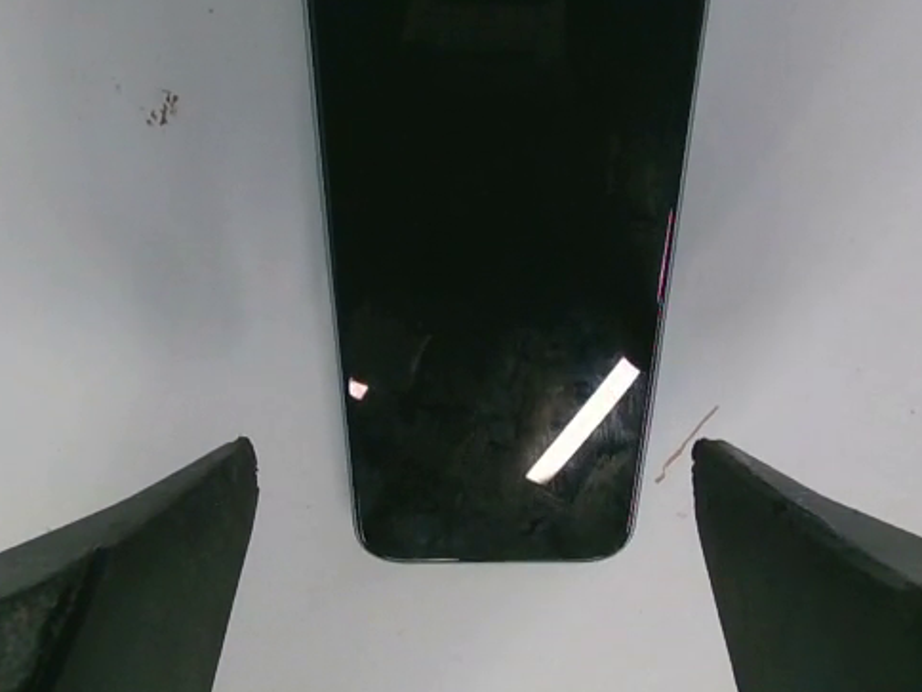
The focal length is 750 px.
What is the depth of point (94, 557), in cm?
8.8
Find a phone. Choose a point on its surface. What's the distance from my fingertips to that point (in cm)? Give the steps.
Where the fingertips would meet: at (471, 458), depth ≈ 14.9 cm
Phone: at (505, 58), depth ≈ 13.6 cm
Forward = object depth - fingertip depth = 13.6 - 14.9 = -1.3 cm
Right of the fingertips ≈ 0.6 cm
Down from the fingertips ≈ -7.5 cm
Distance = sqrt(forward^2 + right^2 + down^2) = sqrt((-1.3)^2 + 0.6^2 + (-7.5)^2) = 7.6 cm
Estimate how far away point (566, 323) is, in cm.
16.1
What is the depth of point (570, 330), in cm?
16.2
